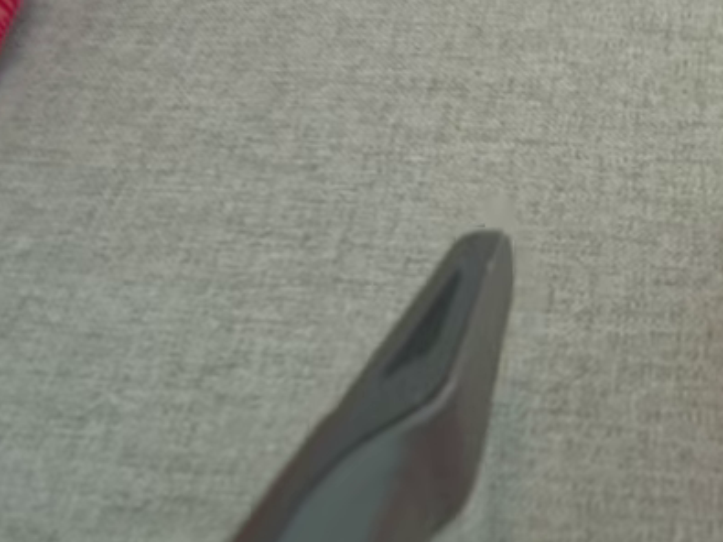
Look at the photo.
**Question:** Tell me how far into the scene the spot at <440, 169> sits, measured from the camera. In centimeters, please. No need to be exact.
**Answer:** 15

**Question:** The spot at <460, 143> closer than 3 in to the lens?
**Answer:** No

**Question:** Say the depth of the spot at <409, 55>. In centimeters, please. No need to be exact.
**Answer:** 17

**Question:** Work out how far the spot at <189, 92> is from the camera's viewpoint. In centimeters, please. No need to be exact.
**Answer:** 18

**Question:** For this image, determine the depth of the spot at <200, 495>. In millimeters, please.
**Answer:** 134

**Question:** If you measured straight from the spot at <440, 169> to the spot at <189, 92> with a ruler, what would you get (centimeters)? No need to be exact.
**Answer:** 5

